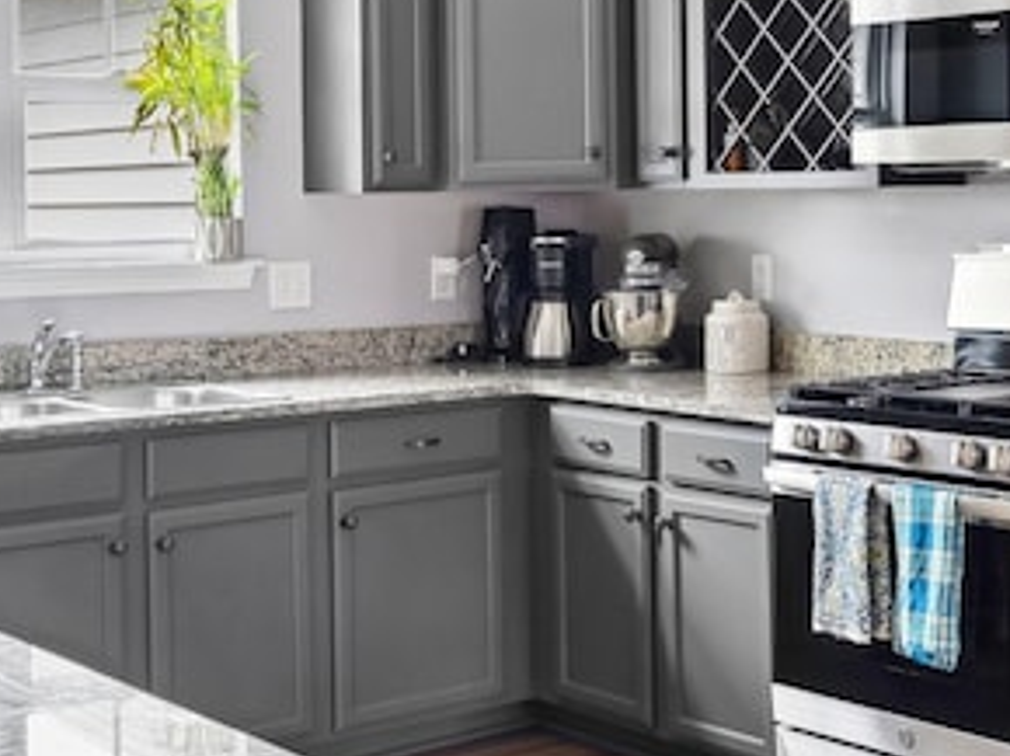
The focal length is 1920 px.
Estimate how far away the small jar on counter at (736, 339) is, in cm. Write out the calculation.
Endpoints: (736, 291), (736, 377)
Real span ≈ 21.6 cm
Span in the image = 377 - 291 = 86 px
Depth = focal length × real span / span in the image = 1920 × 21.6 / 86 = 482.2 cm
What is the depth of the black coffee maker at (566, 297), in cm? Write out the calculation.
Endpoints: (562, 229), (562, 365)
Real span ≈ 36.2 cm
Span in the image = 365 - 229 = 136 px
Depth = focal length × real span / span in the image = 1920 × 36.2 / 136 = 511.1 cm
